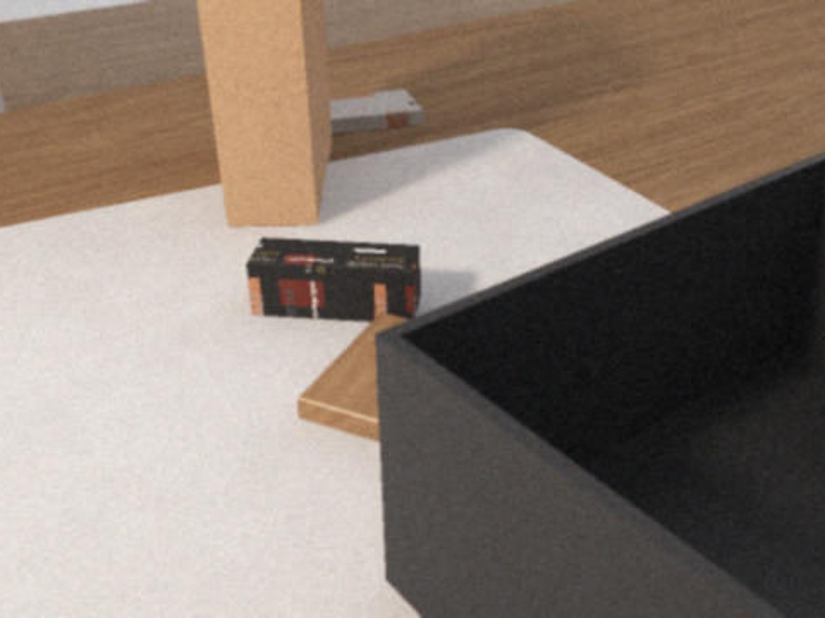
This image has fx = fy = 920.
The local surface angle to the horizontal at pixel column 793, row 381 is 0 deg.
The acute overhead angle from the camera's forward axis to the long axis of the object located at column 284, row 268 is 82 deg.
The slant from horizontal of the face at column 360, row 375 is 0 deg.
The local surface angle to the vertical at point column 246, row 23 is 0 deg.
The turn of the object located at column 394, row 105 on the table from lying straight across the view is 16 deg.
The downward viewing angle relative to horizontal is 31 deg.
